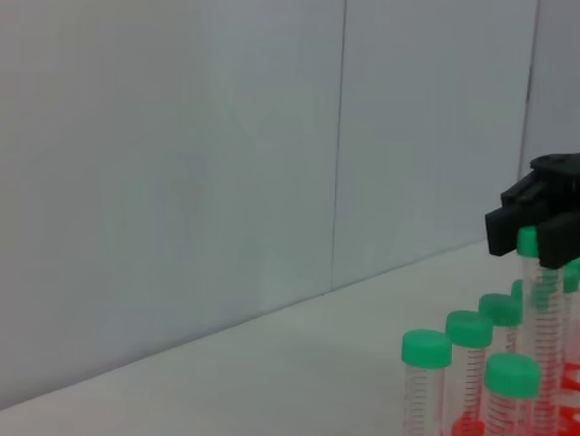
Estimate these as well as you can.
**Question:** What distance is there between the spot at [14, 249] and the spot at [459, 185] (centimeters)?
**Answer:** 57.0 cm or so.

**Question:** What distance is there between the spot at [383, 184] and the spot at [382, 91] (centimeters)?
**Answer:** 9.6 cm or so.

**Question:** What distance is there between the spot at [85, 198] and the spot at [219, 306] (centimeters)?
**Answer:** 17.2 cm or so.

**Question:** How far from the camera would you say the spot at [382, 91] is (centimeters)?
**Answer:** About 75.6 cm.

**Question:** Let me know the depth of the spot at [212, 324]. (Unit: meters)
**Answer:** 0.642 m from the camera.

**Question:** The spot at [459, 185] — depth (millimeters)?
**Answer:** 908 mm from the camera.

